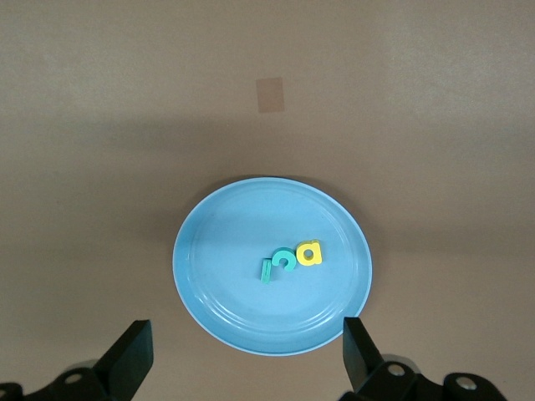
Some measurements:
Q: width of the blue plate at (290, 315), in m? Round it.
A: roughly 0.20 m
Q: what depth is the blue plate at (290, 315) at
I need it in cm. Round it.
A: roughly 36 cm
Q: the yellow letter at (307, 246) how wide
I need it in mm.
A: roughly 24 mm
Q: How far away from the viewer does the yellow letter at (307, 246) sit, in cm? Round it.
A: roughly 32 cm
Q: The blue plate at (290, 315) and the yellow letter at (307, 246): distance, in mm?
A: roughly 88 mm
